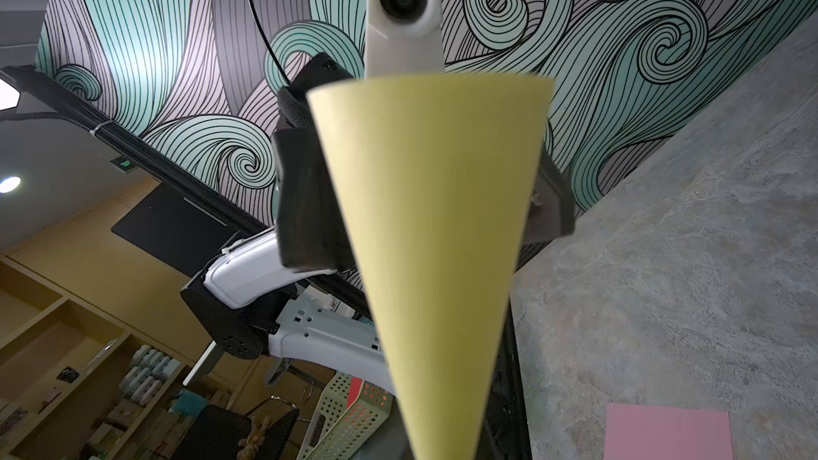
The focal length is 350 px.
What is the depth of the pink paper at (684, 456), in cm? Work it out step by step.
Physical span ≈ 11.5 cm
Endpoints: (604, 456), (733, 456)
Span in the image = 733 - 604 = 129 px
Depth = focal length * physical span / span in the image = 350 * 11.5 / 129 = 31.2 cm
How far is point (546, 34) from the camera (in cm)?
58.1
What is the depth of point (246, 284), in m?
0.37
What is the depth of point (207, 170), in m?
0.75
